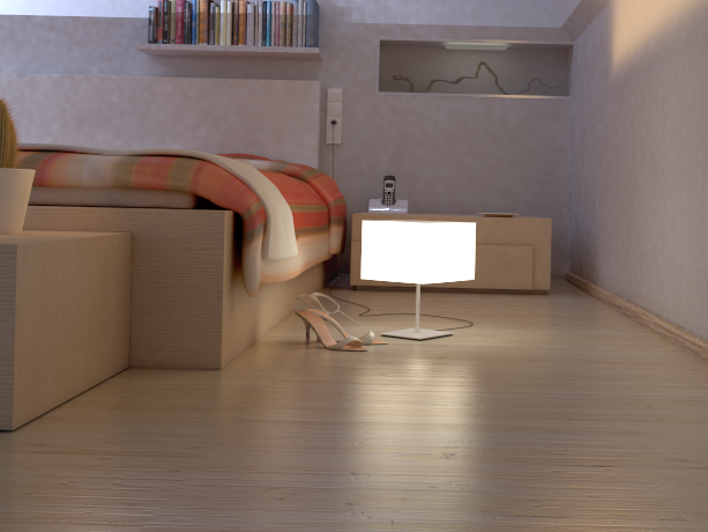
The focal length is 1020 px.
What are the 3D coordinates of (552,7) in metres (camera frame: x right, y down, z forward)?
(1.00, -1.30, 5.03)

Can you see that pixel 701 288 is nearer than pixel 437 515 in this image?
No

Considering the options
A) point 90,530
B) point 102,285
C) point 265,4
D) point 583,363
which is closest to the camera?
point 90,530

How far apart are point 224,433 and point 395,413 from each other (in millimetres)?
336

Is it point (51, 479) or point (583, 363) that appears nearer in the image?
point (51, 479)

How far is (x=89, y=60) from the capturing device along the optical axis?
5.40 meters

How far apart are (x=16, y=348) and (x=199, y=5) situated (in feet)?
12.2

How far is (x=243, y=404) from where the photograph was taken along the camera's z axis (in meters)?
1.98

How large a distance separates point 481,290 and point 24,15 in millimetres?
2848

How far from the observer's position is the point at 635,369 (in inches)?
95.9

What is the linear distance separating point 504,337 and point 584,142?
205cm

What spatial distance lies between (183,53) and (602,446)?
4073mm

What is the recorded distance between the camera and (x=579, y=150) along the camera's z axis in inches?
195

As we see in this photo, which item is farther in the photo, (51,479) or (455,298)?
(455,298)

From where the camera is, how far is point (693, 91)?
9.07ft

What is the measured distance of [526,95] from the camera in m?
5.24

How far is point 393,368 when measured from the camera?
7.92ft

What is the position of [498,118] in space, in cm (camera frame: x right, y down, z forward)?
(75, -77, 526)

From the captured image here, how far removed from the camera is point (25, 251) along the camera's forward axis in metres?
1.75

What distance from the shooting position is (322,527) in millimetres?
1249

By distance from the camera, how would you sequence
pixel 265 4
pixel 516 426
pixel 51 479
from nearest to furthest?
pixel 51 479 → pixel 516 426 → pixel 265 4

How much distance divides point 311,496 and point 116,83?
427 cm

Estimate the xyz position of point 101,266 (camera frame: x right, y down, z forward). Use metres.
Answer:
(-0.52, 0.00, 2.14)
